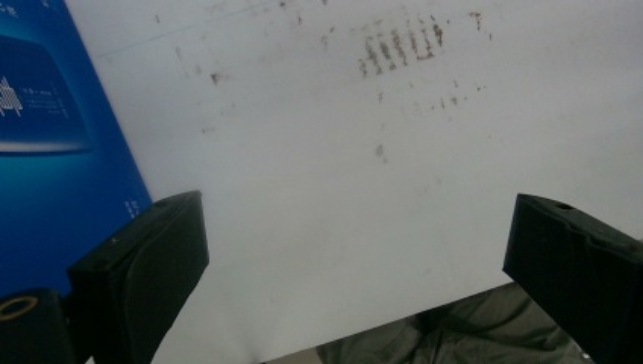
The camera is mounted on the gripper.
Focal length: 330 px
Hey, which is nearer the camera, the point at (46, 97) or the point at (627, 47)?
point at (46, 97)
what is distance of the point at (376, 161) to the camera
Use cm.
28.1
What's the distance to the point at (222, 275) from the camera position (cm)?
29.2
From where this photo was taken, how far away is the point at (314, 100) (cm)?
26.7
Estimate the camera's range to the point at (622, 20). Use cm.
27.3
